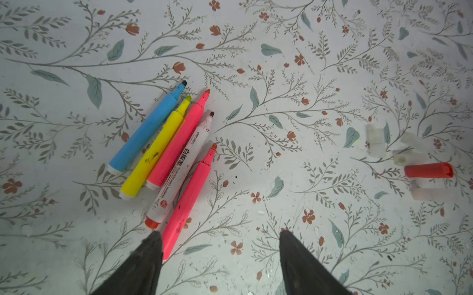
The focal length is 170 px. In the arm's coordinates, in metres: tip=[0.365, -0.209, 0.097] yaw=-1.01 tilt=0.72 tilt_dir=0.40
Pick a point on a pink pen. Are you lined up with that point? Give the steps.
Pink pen: at (189, 197)
Going straight down, the gripper lands at: (209, 215)
Offset right in the picture ≈ -0.022 m
Offset up in the picture ≈ 0.020 m
Picture right, in the arm's axes = (cos(yaw), sin(yaw)) = (cos(-1.01), sin(-1.01)) = (0.532, -0.847)
Picture up, in the arm's axes = (-sin(yaw), cos(yaw)) = (0.847, 0.532)
Move = offset right × picture right + offset up × picture up = -0.022 × (0.532, -0.847) + 0.020 × (0.847, 0.532) = (0.005, 0.029) m
Goal = tip + move = (0.365, -0.209) + (0.005, 0.029) = (0.370, -0.180) m
Length of the move = √(0.005² + 0.029²) = 0.029 m
Lined up (within 0.02 m)? 0.029 ≥ 0.02, so no
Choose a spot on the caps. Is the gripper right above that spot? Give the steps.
Caps: at (375, 140)
Going straight down, the gripper lands at: (209, 215)
Offset right in the picture ≈ 0.225 m
Offset up in the picture ≈ 0.087 m
Picture right, in the arm's axes = (cos(yaw), sin(yaw)) = (cos(-1.01), sin(-1.01)) = (0.532, -0.847)
Picture up, in the arm's axes = (-sin(yaw), cos(yaw)) = (0.847, 0.532)
Move = offset right × picture right + offset up × picture up = 0.225 × (0.532, -0.847) + 0.087 × (0.847, 0.532) = (0.193, -0.144) m
Goal = tip + move = (0.365, -0.209) + (0.193, -0.144) = (0.558, -0.353) m
Length of the move = √(0.193² + (-0.144)²) = 0.241 m
Lined up (within 0.02 m)? 0.241 ≥ 0.02, so no
